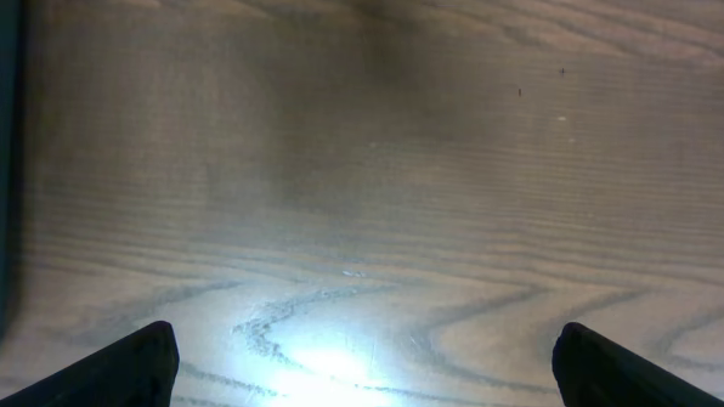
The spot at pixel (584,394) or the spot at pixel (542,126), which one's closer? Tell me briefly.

Going with the spot at pixel (584,394).

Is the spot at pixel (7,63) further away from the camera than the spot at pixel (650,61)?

No.

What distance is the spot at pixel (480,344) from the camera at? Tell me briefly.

The depth is 288 millimeters.

